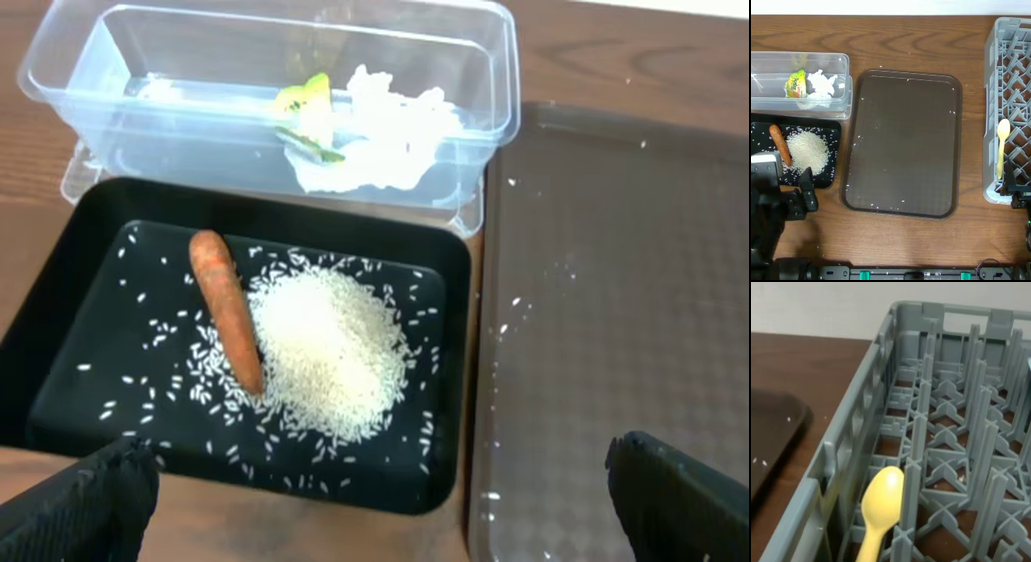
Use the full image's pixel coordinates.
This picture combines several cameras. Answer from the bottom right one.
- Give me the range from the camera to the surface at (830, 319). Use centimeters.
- 58.9 cm.
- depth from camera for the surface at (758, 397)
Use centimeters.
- 42.9 cm.
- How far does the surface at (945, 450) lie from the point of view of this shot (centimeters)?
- 34.3 cm.
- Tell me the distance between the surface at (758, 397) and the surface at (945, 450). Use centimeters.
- 24.0 cm.
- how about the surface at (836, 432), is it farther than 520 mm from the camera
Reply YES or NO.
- NO.
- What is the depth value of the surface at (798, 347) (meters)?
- 0.569 m.
